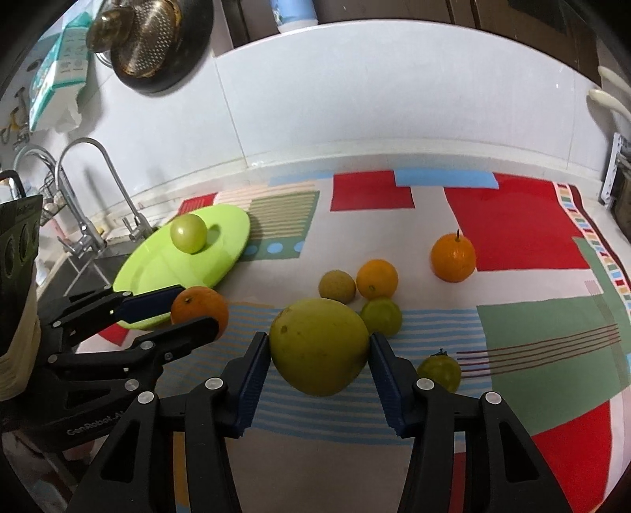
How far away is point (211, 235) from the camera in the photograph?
0.301m

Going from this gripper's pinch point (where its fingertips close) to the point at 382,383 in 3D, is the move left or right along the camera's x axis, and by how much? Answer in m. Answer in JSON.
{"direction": "right", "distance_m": 0.024}

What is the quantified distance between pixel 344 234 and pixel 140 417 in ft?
0.781

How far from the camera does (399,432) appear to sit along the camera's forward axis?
2.43 inches

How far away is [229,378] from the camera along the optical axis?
80mm

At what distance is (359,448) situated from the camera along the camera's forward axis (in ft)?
0.373

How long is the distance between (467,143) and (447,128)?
0.039 metres

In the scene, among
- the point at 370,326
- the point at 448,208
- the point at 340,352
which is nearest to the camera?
the point at 340,352

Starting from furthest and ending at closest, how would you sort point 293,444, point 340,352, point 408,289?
point 408,289, point 293,444, point 340,352

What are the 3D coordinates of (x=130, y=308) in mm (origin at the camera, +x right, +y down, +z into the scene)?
(-129, 25, 128)

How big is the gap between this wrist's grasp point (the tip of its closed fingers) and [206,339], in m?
0.069

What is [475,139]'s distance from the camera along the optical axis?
0.886 ft

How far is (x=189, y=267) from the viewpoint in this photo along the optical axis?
262mm

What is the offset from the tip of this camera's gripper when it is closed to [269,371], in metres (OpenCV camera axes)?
(-0.036, 0.035, 0.032)

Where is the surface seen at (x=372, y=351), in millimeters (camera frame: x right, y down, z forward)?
(24, 36, 104)

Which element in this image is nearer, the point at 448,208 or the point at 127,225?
the point at 448,208

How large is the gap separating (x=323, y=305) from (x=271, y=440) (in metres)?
0.097

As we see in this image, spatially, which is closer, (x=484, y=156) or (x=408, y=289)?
(x=408, y=289)

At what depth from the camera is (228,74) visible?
10.03 inches

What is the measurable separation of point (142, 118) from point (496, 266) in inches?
23.35

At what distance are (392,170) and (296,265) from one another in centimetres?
20.4

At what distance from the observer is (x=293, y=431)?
0.128m

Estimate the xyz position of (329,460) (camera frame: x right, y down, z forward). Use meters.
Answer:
(0.006, 0.110, 0.111)

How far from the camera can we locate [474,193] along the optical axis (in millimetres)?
262

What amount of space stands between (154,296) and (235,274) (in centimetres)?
10.6

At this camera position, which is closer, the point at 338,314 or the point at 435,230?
the point at 338,314

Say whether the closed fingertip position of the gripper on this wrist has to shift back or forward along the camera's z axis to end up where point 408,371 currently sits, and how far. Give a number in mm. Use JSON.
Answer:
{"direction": "back", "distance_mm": 46}
